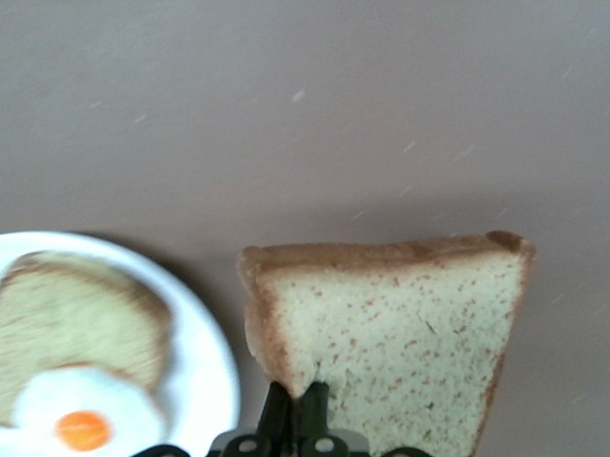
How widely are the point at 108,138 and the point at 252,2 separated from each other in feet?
0.404

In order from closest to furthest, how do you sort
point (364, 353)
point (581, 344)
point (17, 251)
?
point (364, 353)
point (17, 251)
point (581, 344)

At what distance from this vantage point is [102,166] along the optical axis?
30.5 centimetres

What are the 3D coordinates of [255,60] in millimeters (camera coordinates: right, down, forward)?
(-31, -105, 295)

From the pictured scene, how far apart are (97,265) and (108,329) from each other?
0.039m

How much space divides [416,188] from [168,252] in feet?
0.572

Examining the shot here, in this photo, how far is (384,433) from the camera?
0.541 feet

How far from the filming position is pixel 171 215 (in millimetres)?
314

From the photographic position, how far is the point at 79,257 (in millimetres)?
281

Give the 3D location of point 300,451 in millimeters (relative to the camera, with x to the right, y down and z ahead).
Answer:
(-1, 56, 114)

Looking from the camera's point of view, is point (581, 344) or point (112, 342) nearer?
point (112, 342)

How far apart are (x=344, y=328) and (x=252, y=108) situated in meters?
0.194

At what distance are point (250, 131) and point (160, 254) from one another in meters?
0.103

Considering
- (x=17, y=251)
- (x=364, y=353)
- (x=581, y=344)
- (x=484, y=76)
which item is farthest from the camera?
(x=581, y=344)

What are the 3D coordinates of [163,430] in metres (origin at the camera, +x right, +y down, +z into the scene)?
(-0.097, 0.139, 0.319)

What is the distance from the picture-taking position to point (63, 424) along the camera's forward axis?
292 millimetres

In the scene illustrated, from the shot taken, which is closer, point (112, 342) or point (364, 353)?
point (364, 353)

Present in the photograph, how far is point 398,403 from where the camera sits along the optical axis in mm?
162

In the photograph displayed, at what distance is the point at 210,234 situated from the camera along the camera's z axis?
1.044ft

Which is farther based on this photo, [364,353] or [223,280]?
[223,280]

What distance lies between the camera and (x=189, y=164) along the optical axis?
30.7cm

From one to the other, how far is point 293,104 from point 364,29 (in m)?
0.065

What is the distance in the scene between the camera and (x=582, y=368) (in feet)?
1.176
